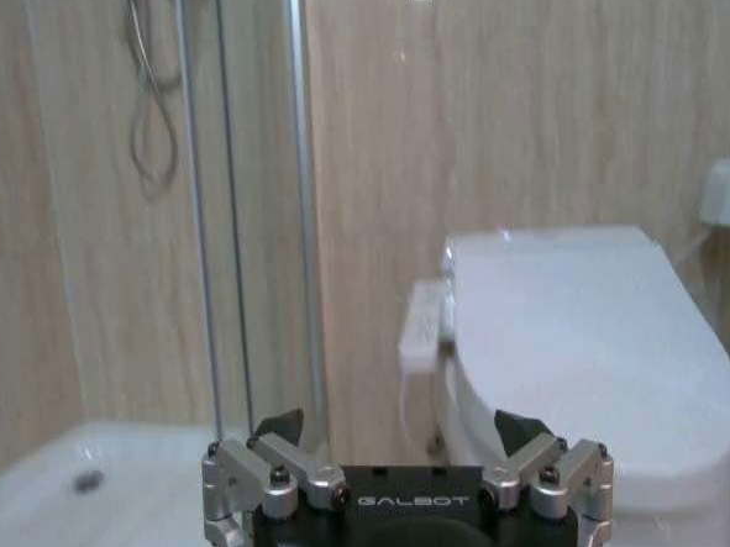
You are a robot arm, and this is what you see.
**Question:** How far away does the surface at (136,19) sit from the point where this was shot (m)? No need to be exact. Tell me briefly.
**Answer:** 1.14 metres from the camera.

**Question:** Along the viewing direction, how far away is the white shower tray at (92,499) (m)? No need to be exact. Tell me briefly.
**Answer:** 1.09 metres.

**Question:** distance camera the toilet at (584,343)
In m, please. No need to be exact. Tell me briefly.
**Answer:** Roughly 0.53 metres.

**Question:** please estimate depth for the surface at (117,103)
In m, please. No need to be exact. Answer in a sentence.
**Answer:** That's 1.19 metres.

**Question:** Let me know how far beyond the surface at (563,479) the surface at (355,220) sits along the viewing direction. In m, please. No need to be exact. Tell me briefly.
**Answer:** Something like 0.96 metres.

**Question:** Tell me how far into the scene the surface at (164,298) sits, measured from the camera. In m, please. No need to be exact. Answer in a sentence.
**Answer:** It's 1.21 metres away.

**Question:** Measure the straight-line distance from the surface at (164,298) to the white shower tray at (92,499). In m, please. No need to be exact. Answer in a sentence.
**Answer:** They're about 0.44 metres apart.

